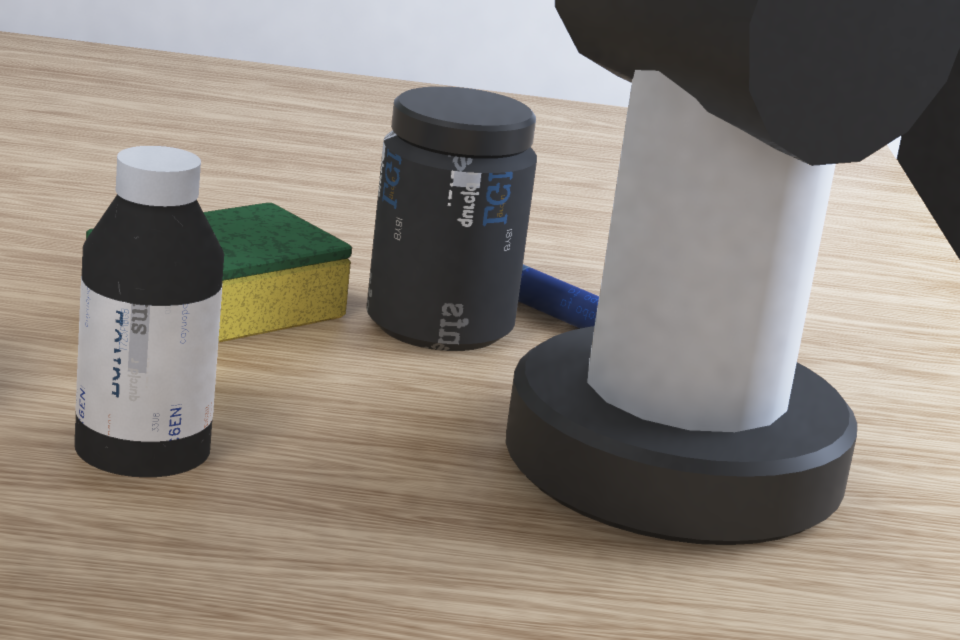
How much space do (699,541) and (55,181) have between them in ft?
1.494

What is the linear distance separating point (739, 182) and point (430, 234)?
185mm

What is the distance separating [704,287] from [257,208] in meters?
0.274

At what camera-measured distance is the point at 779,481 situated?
0.700 m

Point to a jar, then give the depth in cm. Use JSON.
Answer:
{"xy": [452, 218], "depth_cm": 82.0}

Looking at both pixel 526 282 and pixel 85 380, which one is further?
pixel 526 282

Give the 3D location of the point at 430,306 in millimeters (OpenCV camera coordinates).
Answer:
(-22, -6, 836)

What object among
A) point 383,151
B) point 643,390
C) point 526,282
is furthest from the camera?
point 526,282

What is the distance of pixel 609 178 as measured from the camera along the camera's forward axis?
1.124 meters

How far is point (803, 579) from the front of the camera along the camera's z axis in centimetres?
69.1

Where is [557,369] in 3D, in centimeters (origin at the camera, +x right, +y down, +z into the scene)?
(3.1, 2.0, 75.6)

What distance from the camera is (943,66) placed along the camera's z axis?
68.1cm

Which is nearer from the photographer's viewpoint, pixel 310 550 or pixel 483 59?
pixel 310 550

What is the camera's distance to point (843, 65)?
25.70 inches

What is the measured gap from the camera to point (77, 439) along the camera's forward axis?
28.08 inches

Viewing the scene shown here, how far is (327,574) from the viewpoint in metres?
0.654

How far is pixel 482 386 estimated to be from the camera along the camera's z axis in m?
0.818

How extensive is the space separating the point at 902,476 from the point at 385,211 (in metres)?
0.251
